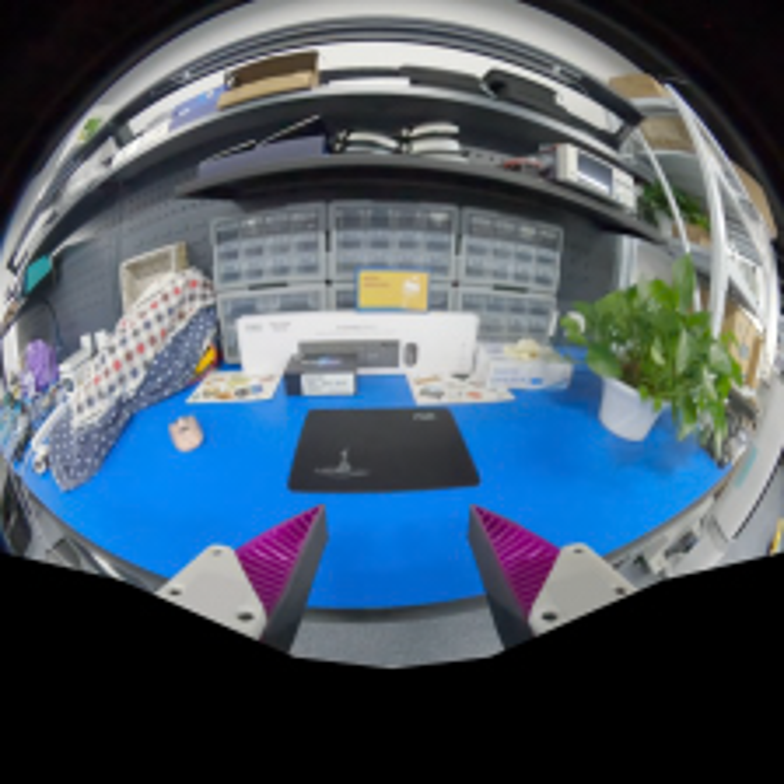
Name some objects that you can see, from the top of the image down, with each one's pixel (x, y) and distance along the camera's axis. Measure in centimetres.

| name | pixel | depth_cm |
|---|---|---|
| clear plastic container | [383, 236] | 61.1 |
| clear plastic container | [267, 246] | 60.1 |
| clear plastic container | [509, 250] | 63.6 |
| yellow card | [376, 288] | 60.5 |
| clear plastic container | [344, 295] | 66.8 |
| clear plastic container | [281, 299] | 66.1 |
| clear plastic container | [502, 316] | 72.4 |
| white keyboard box | [435, 341] | 67.1 |
| small black box | [306, 372] | 58.5 |
| sticker sheet | [222, 386] | 62.9 |
| sticker sheet | [428, 390] | 64.1 |
| beige computer mouse | [187, 432] | 44.0 |
| black mouse pad | [337, 449] | 45.9 |

